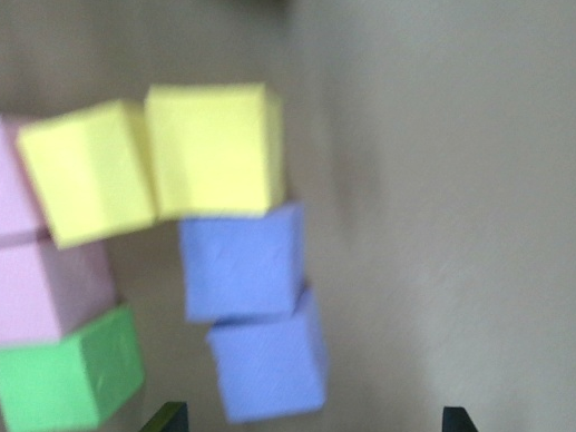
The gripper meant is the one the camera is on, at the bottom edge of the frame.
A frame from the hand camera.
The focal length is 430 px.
Measured left/right from the fingertips, the green block @ (64, 375) sits 157 millimetres left.
Along the tool axis, the green block @ (64, 375) sits beyond the tool tip by 92 millimetres.
